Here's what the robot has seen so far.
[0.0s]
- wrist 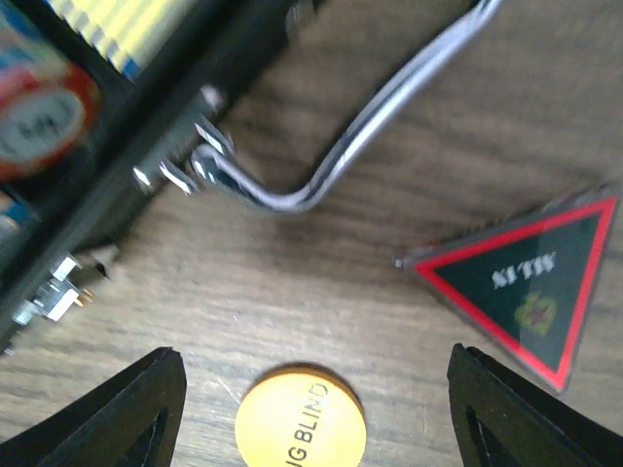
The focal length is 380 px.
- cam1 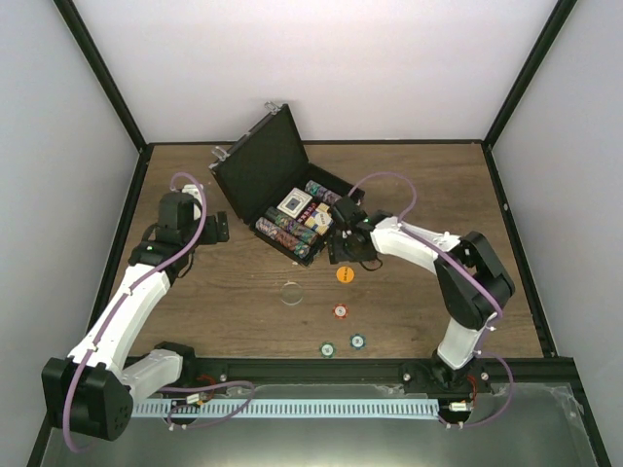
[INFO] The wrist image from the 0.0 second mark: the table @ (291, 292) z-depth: 13.2 centimeters
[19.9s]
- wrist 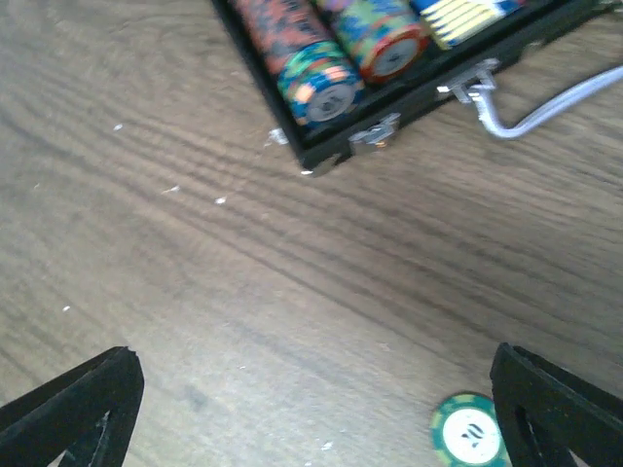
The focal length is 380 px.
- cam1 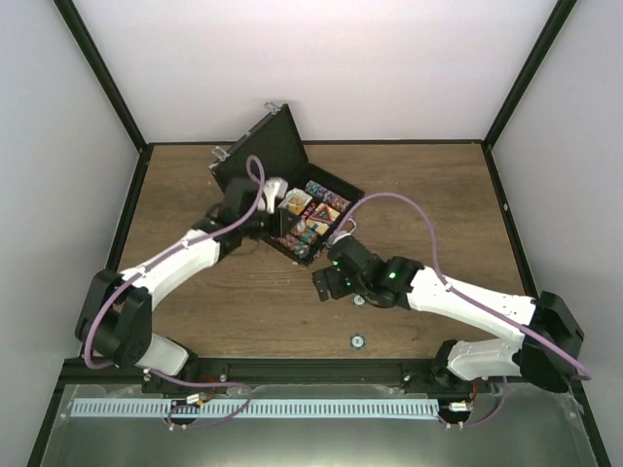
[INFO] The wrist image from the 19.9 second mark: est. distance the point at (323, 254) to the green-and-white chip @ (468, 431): 12.0 centimeters
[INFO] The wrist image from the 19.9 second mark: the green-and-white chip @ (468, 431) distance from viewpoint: 19.3 centimeters
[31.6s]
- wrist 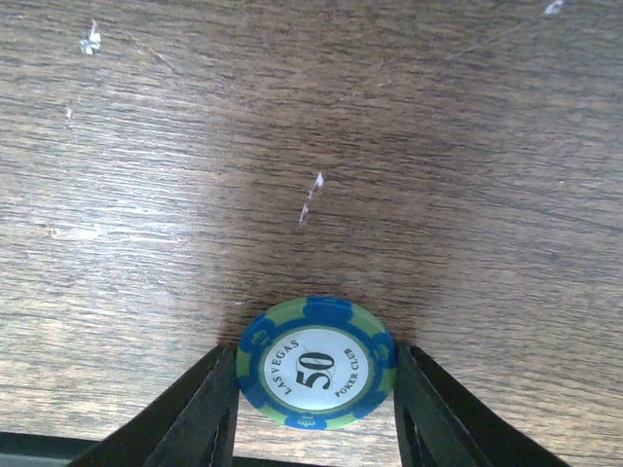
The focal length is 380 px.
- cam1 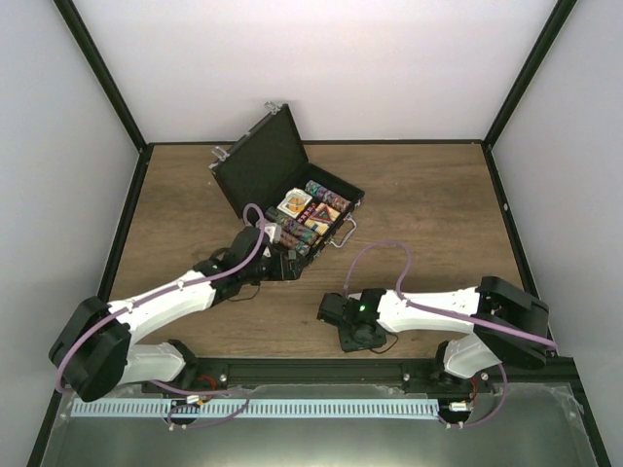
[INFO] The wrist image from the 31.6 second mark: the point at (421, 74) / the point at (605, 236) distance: 5.5 centimeters
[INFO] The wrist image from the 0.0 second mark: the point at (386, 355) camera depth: 13.2 centimeters
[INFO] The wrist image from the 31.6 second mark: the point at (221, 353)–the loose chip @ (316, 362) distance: 2.3 centimeters
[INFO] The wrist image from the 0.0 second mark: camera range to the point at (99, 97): 11.1 centimeters
